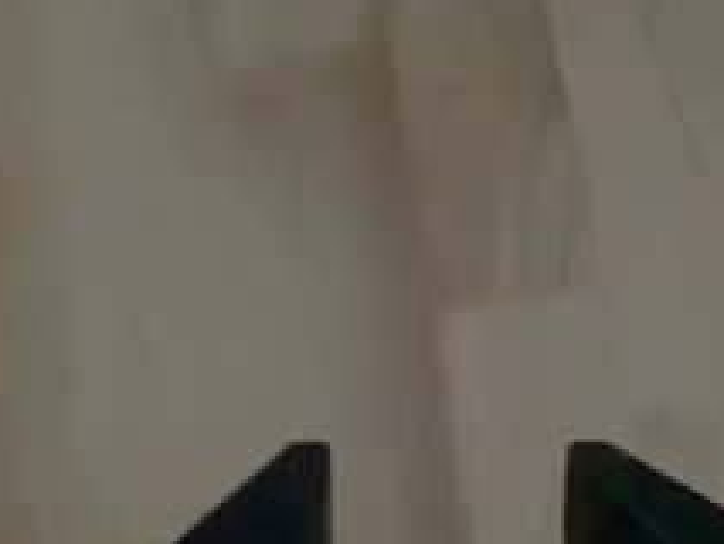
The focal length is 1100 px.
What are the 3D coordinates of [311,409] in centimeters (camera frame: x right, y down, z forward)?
(-1.3, 3.4, 27.1)

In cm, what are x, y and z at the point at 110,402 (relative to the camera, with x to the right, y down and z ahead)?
(-6.2, 3.2, 26.9)

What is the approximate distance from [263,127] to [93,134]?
45 mm

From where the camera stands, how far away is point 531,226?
29.0 cm

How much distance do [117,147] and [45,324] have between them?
0.05 metres

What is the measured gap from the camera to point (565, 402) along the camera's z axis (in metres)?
0.27

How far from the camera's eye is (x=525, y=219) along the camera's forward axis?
29.0 cm

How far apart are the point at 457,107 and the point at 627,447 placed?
0.10 m

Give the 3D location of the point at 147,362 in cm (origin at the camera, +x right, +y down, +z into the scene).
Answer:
(-5.3, 2.3, 27.3)

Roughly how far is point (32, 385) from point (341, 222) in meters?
0.09

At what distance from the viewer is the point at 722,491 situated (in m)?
0.27

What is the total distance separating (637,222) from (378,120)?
74mm

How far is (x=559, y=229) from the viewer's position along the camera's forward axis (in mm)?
290

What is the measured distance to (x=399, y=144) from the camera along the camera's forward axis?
11.65 inches

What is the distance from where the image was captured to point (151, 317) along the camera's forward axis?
277 mm

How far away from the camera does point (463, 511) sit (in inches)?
10.39

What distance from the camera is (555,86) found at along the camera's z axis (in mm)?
304

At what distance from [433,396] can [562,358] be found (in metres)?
0.03
